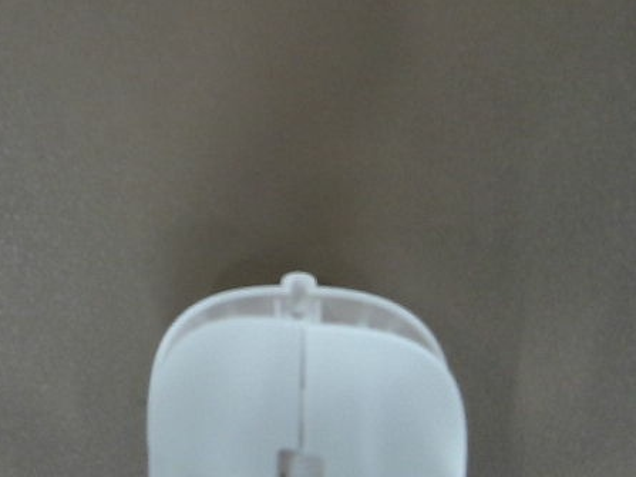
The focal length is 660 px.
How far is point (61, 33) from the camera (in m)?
0.11
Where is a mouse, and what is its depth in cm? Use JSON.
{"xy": [303, 422], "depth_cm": 12.5}
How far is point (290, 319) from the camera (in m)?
0.12
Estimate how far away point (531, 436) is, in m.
0.14
